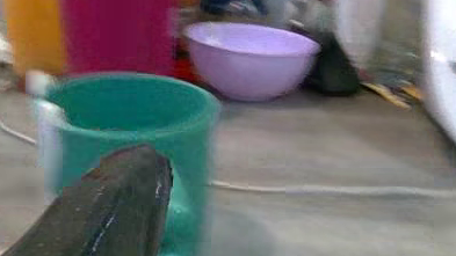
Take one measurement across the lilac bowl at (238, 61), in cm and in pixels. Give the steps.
Real size ≈ 12.1 cm
Edges: (191, 57), (310, 68)
Apparent size = √((310 - 191)² + (68 - 57)²) = 120 px
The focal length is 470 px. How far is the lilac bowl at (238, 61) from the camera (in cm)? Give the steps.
Distance from the camera = focal length × real size / apparent size = 470 × 12.1 / 120 = 47.4 cm
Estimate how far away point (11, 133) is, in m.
0.371
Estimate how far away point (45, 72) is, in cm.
44.5
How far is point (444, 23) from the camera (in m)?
0.406
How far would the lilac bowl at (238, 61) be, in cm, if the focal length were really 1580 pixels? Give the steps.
Distance from the camera = focal length × real size / apparent size = 1580 × 12.1 / 120 = 159.3 cm
